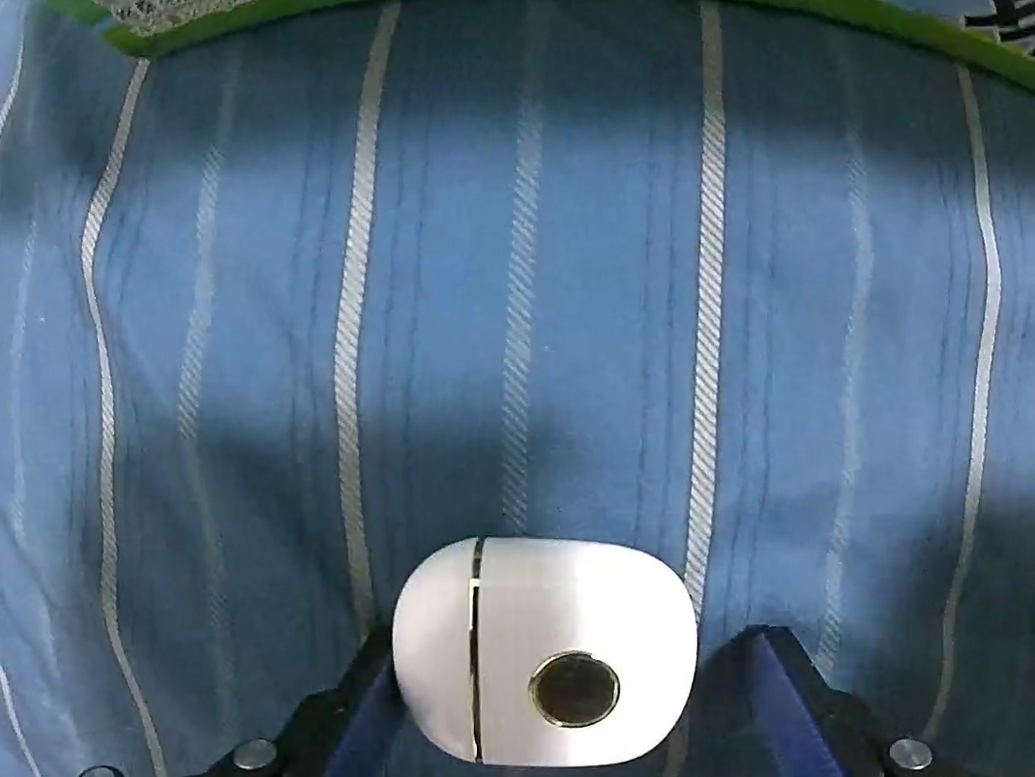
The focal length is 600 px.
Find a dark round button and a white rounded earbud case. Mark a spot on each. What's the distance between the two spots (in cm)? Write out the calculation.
Dark round button: at (572, 686), depth ≈ 9.0 cm
White rounded earbud case: at (528, 650), depth ≈ 8.7 cm
Gap in the image plane ≈ 0.9 cm
Depth gap = 9.0 - 8.7 = 0.3 cm
Total distance = √(gap in the image plane² + depth gap²) = √(0.9² + 0.3²) = 0.9 cm
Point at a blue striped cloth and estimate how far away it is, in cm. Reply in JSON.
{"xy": [797, 310], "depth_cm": 8.6}
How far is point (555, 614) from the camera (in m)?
0.086
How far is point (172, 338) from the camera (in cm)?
8.5
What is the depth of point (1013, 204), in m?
0.082
